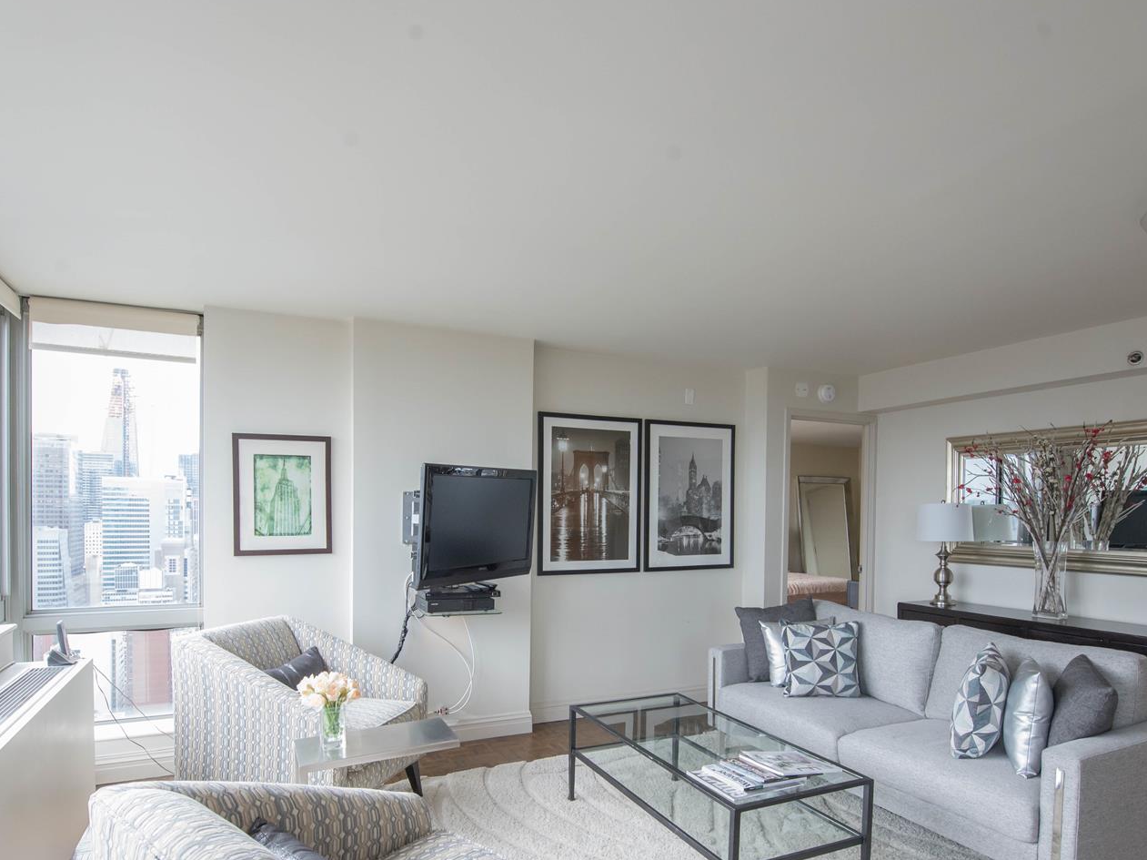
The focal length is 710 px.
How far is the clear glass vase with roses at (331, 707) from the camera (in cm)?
255.3
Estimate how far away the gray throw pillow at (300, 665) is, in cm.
332.0
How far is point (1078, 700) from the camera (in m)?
2.578
